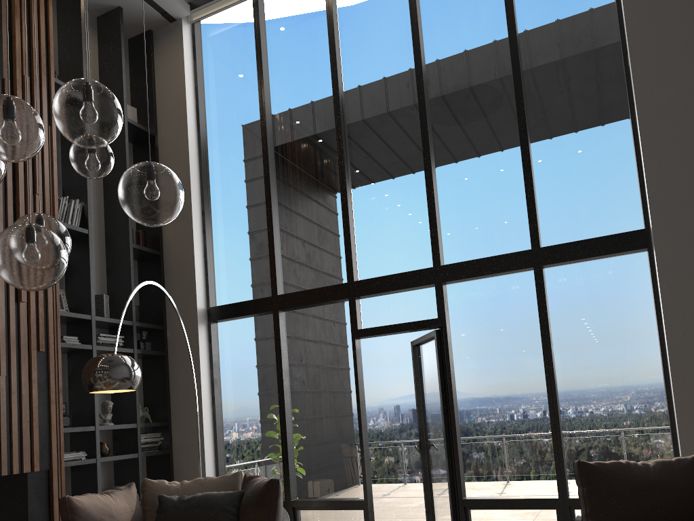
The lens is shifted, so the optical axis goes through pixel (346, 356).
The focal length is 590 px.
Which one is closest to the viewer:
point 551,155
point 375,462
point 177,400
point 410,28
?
point 551,155

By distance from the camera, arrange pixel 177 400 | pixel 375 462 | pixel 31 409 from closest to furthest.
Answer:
pixel 31 409 < pixel 177 400 < pixel 375 462

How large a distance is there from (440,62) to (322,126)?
4.25 feet

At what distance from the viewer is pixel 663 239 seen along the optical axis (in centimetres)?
440

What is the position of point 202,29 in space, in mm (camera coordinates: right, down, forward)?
(-1652, -3737, 6773)

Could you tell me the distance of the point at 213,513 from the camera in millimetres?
4067

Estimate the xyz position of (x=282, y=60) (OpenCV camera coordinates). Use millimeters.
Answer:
(-677, -3131, 6272)

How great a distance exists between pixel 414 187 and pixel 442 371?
68.7 inches

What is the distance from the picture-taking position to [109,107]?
1949 mm

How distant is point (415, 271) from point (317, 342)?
1.22 m

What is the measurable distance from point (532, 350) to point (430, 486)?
5.85ft

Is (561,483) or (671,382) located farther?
(561,483)

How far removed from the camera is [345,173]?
5.76 meters

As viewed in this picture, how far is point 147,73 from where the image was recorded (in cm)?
667

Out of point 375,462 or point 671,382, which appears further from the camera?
point 375,462

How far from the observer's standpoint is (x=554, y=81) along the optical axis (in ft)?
16.6

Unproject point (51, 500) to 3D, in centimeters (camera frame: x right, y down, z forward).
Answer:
(-238, 115, 477)

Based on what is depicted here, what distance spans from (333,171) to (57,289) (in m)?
2.80

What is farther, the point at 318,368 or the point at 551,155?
the point at 318,368

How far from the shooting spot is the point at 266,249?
623 cm

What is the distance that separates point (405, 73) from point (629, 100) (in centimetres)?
205

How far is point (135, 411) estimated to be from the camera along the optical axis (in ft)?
19.3

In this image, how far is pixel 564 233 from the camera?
16.3 feet
